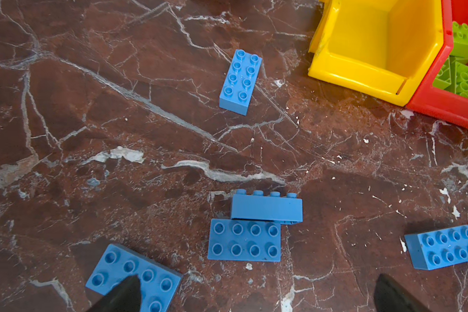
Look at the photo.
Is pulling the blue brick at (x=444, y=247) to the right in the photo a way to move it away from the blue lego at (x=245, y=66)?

Yes.

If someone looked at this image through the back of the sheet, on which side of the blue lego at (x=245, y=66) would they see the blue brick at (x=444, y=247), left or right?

Left.

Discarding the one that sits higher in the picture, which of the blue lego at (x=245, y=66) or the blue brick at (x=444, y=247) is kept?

The blue brick.

